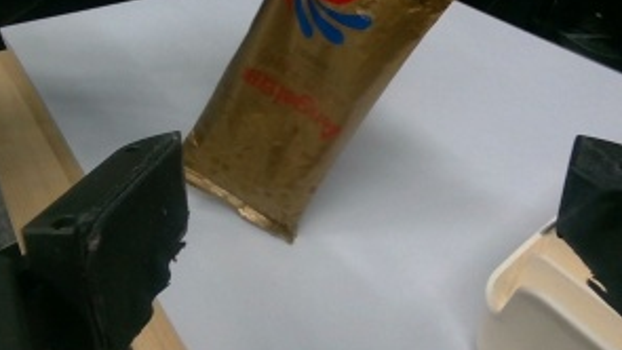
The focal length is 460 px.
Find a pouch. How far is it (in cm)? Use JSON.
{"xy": [319, 81], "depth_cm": 25.9}
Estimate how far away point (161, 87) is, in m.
0.432
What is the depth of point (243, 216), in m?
0.312
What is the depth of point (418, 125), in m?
0.405
